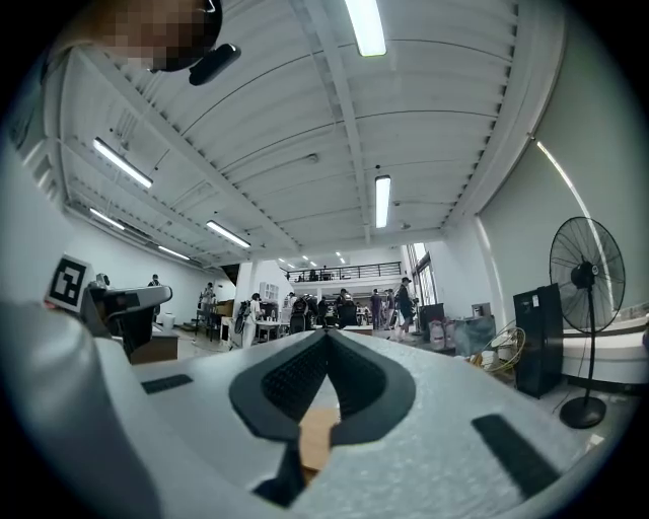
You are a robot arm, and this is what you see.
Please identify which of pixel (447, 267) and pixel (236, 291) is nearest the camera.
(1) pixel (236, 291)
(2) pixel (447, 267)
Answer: 2
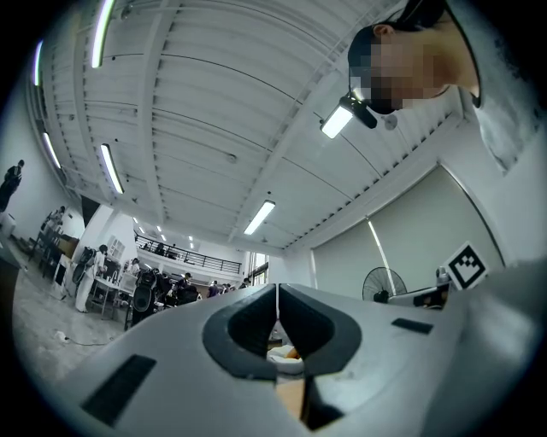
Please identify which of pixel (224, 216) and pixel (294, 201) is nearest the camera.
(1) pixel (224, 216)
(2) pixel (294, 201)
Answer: 2
